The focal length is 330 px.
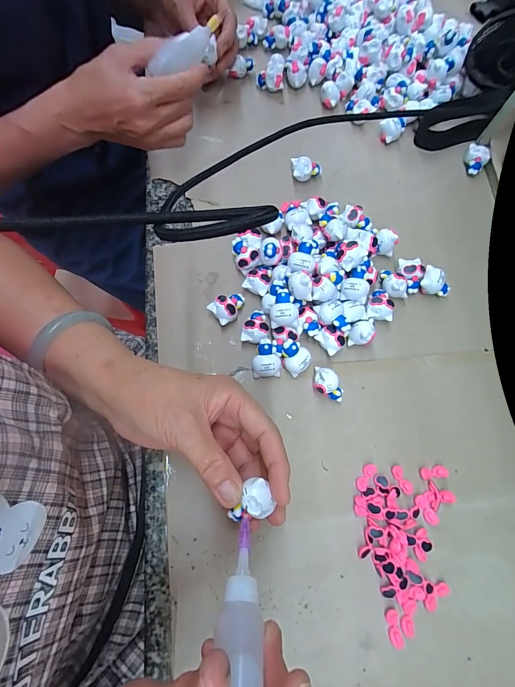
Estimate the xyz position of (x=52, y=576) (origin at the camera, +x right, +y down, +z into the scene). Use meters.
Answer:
(-0.113, 0.129, 0.180)

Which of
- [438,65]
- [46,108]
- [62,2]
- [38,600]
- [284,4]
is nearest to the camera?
[38,600]

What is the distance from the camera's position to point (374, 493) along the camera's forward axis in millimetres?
273

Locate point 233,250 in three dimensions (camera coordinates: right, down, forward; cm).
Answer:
(-2.4, -9.3, 32.4)

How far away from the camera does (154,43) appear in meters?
0.297

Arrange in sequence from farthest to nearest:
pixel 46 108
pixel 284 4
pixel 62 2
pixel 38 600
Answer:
pixel 284 4, pixel 62 2, pixel 46 108, pixel 38 600

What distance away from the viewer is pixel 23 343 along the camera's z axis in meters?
0.237

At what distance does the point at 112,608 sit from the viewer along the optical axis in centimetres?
27.7

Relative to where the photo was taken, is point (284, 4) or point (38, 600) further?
point (284, 4)

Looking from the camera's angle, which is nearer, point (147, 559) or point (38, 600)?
point (38, 600)

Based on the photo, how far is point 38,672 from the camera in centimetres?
17.2

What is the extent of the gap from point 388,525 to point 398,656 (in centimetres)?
9.1

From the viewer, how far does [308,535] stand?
0.266 metres

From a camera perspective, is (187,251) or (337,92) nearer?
(187,251)

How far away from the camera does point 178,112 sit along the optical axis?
31.3cm

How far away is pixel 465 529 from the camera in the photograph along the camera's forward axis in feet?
0.897

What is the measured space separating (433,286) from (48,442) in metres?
0.344

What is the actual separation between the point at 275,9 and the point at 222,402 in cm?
54.1

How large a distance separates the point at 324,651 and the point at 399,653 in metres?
0.057

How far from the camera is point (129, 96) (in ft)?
0.921

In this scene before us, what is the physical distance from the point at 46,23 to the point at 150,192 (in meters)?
0.227

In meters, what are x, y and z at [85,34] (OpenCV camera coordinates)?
(-0.200, -0.358, 0.378)

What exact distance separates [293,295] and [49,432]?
20.9cm
